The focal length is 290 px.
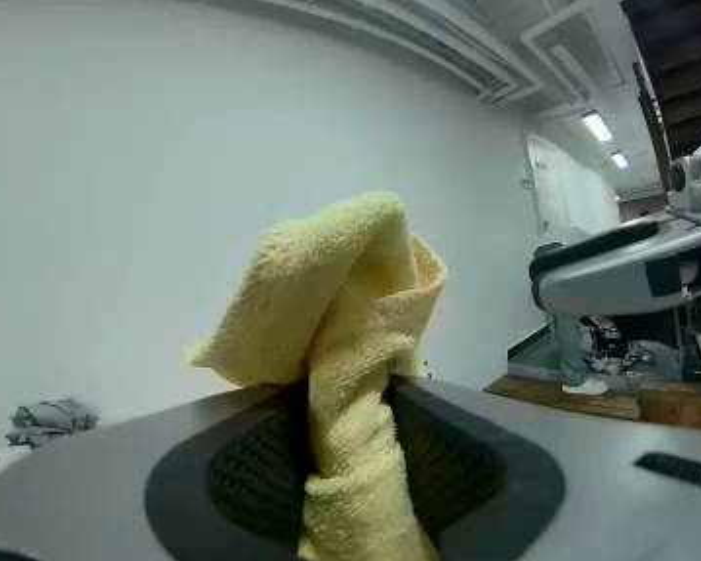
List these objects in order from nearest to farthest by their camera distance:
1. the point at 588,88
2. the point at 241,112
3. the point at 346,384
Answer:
the point at 346,384
the point at 241,112
the point at 588,88

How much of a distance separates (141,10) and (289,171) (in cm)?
108.4

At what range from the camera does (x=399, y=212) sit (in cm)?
10.6

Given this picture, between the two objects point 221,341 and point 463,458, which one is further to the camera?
point 221,341

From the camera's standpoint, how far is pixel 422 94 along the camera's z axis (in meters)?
1.820

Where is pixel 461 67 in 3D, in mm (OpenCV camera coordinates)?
(898, -1662, 1884)

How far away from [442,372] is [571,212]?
317.1 cm

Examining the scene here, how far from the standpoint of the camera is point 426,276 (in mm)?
119

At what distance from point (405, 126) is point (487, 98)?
1.247 metres

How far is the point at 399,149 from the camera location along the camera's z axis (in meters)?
1.663

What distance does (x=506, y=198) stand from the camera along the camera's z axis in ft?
7.773

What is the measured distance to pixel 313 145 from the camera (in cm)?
134.6

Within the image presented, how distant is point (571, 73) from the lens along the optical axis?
6.322ft

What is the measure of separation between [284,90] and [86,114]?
2.936 ft

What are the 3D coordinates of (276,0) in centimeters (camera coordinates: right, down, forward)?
(-39.1, -142.3, 109.2)

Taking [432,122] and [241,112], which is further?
[432,122]

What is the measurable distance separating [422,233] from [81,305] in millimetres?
1704

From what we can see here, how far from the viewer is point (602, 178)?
15.017ft

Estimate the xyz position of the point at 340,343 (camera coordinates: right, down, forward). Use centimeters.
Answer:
(-0.3, 2.1, 10.1)

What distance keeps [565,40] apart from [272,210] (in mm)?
2781

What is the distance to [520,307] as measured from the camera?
2409mm

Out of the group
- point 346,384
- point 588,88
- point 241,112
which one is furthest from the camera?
point 588,88

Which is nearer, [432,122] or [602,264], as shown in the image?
[602,264]
